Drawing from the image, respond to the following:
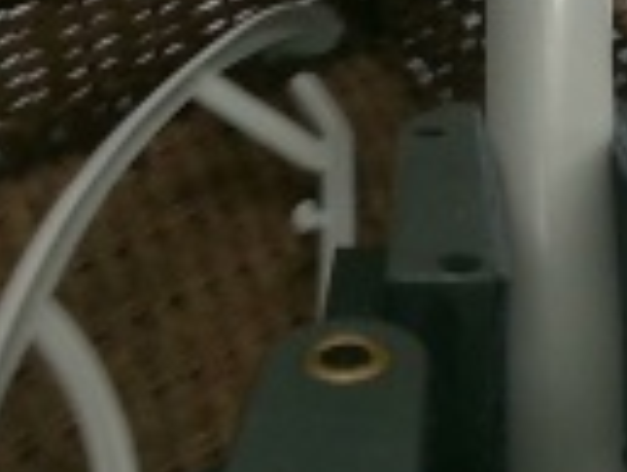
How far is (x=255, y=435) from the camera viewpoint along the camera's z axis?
2.64 inches

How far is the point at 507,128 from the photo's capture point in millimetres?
102

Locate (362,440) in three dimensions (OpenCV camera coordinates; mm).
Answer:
(3, 12, 66)

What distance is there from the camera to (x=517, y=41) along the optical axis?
104 millimetres

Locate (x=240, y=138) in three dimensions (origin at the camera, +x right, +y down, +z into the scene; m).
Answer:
(-0.024, -0.034, 0.371)

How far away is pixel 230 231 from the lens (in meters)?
0.350

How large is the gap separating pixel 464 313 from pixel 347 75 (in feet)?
1.044

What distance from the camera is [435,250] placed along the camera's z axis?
0.082 m

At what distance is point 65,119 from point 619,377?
305 mm

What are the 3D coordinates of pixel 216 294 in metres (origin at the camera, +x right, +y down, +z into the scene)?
(-0.029, 0.017, 0.337)

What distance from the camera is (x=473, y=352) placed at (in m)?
0.079

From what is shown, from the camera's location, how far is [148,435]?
12.25 inches

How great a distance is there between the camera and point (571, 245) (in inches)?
3.73

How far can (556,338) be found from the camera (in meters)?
0.093
